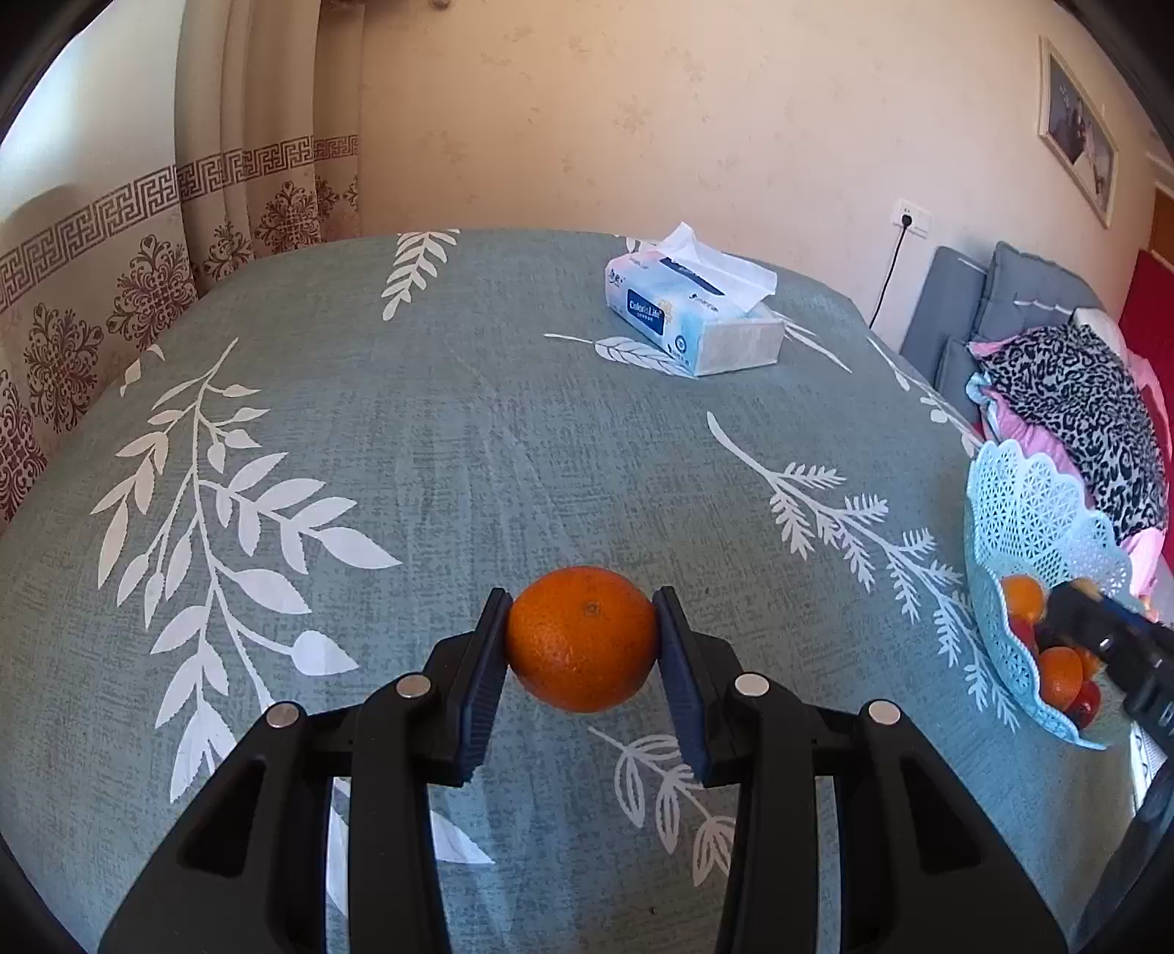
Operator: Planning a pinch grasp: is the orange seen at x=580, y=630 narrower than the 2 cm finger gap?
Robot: no
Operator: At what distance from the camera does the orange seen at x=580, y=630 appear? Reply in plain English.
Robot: It's roughly 9.8 cm from the lens.
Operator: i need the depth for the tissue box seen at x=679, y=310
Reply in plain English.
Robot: That's 28.3 cm.
